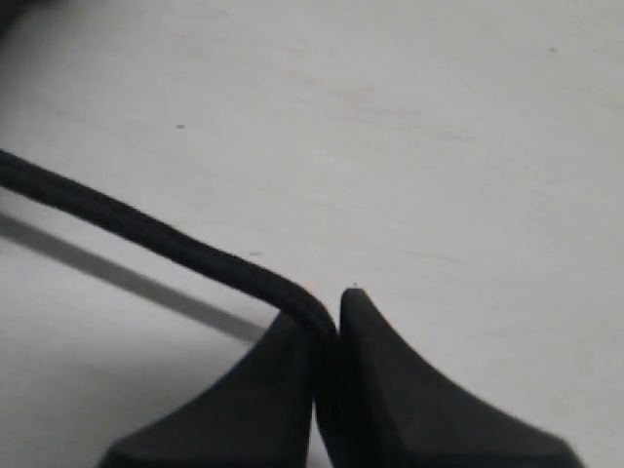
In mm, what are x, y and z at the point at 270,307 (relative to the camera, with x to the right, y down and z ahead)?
(-13, 31, 159)

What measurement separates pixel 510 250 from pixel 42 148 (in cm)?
17.4

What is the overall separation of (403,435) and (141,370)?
0.11 meters

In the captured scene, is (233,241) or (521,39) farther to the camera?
(521,39)

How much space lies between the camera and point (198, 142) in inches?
6.64

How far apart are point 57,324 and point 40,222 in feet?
0.10

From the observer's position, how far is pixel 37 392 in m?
0.13

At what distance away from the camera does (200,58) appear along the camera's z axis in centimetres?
17.9

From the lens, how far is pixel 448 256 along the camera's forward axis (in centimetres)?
18.6

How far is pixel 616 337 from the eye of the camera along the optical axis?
199mm

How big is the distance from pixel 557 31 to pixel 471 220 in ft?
0.41

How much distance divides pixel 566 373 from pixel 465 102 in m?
0.12

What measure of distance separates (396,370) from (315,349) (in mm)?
27

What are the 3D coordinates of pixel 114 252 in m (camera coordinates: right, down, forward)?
(-0.061, 0.012, 0.150)

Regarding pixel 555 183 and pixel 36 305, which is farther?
pixel 555 183

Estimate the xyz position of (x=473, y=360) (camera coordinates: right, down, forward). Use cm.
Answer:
(5.9, 5.4, 17.6)

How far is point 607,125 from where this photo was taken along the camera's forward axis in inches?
9.29

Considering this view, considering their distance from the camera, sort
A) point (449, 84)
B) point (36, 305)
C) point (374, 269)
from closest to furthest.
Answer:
point (36, 305) < point (374, 269) < point (449, 84)

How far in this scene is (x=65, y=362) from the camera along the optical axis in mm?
137

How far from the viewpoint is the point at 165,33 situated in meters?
0.18

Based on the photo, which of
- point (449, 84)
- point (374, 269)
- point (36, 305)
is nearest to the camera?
point (36, 305)

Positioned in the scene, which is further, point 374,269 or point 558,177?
point 558,177

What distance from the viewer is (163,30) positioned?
17.7 cm
